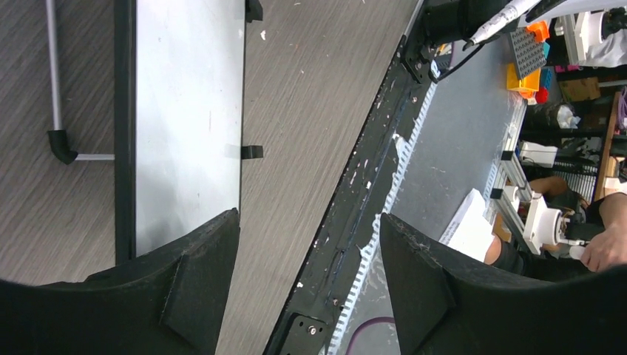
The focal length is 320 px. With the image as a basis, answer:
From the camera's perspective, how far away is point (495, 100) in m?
0.787

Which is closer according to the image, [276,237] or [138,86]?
[138,86]

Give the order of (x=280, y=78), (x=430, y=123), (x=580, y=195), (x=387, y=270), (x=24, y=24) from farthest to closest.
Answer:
1. (x=580, y=195)
2. (x=430, y=123)
3. (x=280, y=78)
4. (x=24, y=24)
5. (x=387, y=270)

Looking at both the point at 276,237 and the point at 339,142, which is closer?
the point at 276,237

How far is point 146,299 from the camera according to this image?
0.068 meters

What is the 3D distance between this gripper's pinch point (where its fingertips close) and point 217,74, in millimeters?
129

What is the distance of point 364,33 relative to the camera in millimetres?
452

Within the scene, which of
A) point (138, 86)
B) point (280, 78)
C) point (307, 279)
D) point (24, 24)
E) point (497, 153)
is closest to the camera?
point (138, 86)

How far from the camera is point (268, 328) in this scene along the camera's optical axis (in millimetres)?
384

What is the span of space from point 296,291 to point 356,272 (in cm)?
11.0

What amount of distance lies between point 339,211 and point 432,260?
14.30 inches

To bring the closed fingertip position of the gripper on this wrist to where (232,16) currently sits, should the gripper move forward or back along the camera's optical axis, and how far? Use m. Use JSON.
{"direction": "forward", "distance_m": 0.114}

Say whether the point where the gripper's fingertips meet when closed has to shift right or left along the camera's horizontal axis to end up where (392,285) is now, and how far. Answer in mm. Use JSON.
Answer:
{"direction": "right", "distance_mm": 33}

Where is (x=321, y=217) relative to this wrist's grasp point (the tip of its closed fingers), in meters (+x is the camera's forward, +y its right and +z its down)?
(0.278, 0.013, 0.033)

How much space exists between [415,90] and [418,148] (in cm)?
9.9

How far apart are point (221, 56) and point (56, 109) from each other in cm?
12.8

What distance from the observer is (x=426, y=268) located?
0.087m

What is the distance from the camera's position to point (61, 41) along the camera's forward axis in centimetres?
23.4

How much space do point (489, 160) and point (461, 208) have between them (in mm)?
180

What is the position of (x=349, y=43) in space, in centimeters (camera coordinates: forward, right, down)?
(43.4, 4.9, -18.6)

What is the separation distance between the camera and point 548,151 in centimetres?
303.9

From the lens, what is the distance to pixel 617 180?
2.279m

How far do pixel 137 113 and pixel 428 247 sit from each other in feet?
0.347

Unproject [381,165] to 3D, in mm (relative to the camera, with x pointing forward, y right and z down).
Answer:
(499, 106, -22)

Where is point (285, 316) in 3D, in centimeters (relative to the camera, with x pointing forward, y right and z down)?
(40.0, -3.4, 17.2)

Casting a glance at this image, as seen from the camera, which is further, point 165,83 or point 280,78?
point 280,78

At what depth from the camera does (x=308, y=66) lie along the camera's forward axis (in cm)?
39.1
